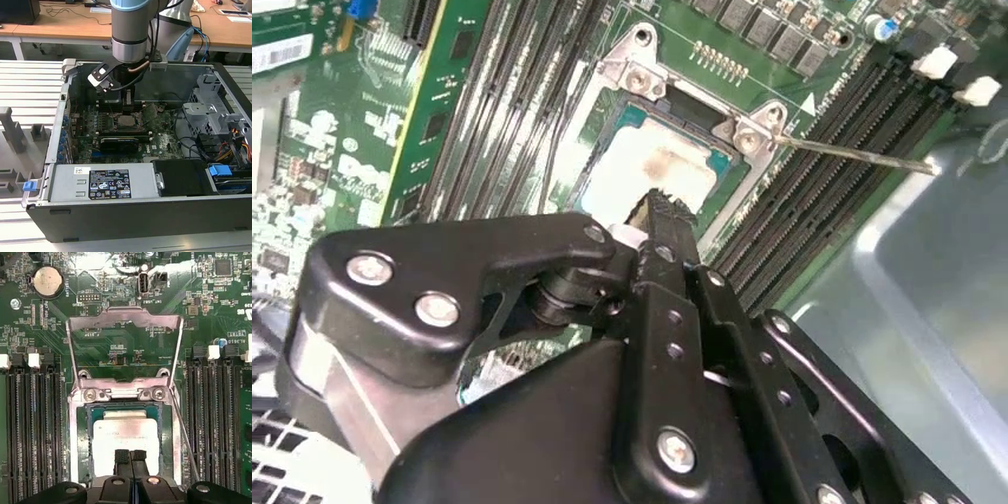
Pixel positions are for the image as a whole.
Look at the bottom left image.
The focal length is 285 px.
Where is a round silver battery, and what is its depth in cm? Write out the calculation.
Pixel: (48, 283)
Edge pixels: (37, 268), (59, 295)
Apparent span = √((59 - 37)² + (295 - 268)²) = 35 px
Real span ≈ 2.3 cm
Depth = focal length × real span / apparent span = 285 × 2.3 / 35 = 18.7 cm
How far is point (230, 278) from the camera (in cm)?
19.8
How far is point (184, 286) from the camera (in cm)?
19.8
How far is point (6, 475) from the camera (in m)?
0.193
